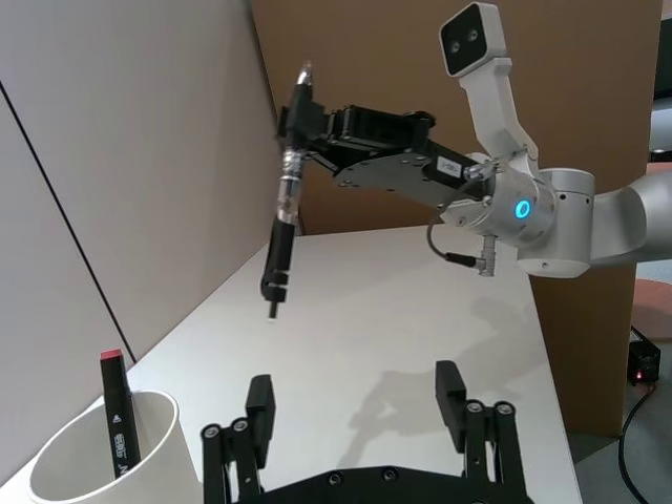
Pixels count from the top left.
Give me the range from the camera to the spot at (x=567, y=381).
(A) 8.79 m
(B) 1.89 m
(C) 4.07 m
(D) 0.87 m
(D)
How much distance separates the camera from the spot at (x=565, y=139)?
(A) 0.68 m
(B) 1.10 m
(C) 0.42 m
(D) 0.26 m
(A)
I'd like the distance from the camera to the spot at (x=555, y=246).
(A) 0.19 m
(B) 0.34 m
(B)
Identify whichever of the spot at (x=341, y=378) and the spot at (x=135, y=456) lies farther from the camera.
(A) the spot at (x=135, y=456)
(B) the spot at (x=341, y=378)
(B)
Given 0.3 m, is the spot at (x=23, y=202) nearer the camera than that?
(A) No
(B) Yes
(A)
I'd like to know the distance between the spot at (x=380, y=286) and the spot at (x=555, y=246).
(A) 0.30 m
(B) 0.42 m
(A)
